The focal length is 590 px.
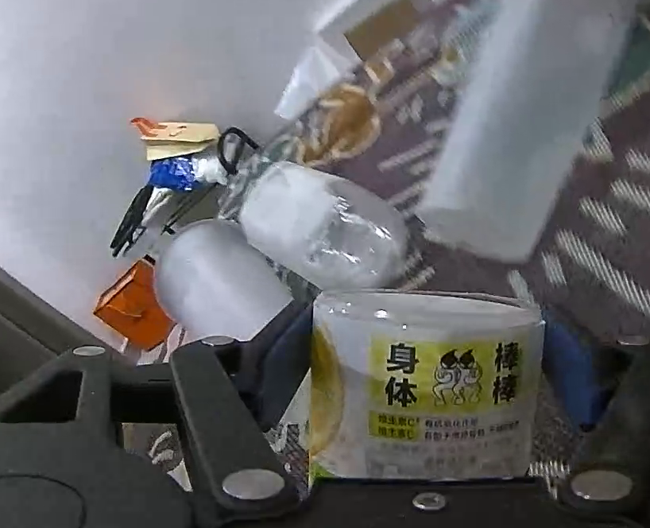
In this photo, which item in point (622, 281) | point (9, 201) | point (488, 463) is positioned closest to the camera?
point (488, 463)

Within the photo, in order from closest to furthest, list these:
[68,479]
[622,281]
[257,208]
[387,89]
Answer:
1. [68,479]
2. [622,281]
3. [257,208]
4. [387,89]

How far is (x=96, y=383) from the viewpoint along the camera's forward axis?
8.8 cm

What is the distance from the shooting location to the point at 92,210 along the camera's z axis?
2377 millimetres

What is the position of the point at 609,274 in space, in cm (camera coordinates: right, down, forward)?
(11.3, 0.7, 21.9)

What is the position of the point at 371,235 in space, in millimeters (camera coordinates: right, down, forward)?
(25, -15, 319)

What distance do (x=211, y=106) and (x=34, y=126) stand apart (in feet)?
2.548

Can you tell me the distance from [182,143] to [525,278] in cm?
186.8

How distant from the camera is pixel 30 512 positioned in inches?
2.12

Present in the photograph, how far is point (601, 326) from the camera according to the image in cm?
20.9

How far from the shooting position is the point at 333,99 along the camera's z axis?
1.927 ft

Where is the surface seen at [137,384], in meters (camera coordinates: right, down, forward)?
(-0.033, 0.021, 0.098)

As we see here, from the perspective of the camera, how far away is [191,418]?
0.079m

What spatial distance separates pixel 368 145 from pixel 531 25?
0.214 meters

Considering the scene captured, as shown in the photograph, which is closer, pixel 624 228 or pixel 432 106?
pixel 624 228

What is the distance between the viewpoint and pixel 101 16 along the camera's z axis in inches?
69.95

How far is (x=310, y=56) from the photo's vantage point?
172.0cm

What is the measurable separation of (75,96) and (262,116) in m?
0.730

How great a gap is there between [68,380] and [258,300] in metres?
0.236

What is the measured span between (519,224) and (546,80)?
67mm

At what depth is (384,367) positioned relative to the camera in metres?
0.116

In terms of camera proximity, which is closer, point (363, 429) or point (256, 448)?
point (256, 448)

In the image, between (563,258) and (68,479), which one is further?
(563,258)
